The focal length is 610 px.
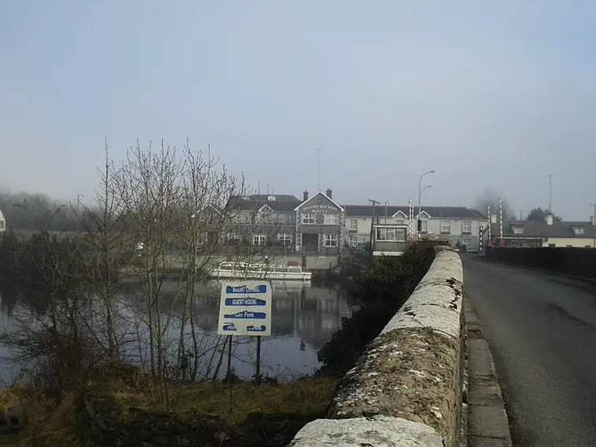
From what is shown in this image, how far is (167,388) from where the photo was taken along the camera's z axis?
12.1 metres

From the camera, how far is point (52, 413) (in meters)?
13.9

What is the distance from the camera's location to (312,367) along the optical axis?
18765 millimetres

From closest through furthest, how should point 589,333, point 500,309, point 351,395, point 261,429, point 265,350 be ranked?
point 351,395 < point 261,429 < point 589,333 < point 500,309 < point 265,350

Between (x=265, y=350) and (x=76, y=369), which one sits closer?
(x=76, y=369)

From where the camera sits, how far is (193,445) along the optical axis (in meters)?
9.40

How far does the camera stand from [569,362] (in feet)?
26.7

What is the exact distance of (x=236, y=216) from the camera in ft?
63.1

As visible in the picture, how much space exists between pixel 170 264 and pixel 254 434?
30.9 feet

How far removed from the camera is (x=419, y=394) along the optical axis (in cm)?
273

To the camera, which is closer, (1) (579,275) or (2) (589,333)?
(2) (589,333)

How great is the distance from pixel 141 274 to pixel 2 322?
1149 centimetres

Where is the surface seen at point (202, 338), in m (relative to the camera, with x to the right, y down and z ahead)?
(-2.91, 3.51, 18.50)

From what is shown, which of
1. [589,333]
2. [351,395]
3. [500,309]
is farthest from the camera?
[500,309]

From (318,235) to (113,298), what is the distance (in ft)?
129

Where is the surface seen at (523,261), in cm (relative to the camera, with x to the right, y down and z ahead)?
(1201, 200, 3228)

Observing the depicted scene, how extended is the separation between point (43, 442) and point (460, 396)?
10.7 meters

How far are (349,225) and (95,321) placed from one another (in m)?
54.8

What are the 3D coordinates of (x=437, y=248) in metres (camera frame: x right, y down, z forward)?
(4.02, 0.72, 17.48)

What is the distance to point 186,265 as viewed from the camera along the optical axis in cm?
1753

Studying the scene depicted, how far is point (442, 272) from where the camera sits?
9.39 m

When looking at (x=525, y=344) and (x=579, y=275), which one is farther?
(x=579, y=275)

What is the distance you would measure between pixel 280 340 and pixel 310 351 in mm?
2116
